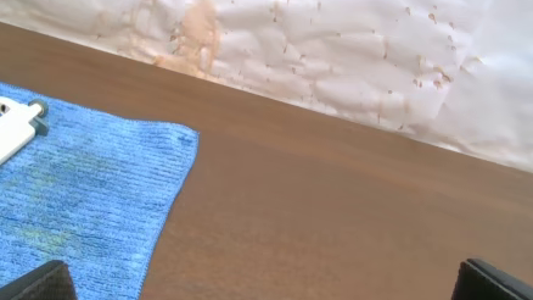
Input: Is the cloth at (72, 204) beyond where the jaws end up after a 30 cm advance along their pointing direction?
Output: No.
Input: Is the tool tip left of the cloth at (72, 204)?
Output: No.
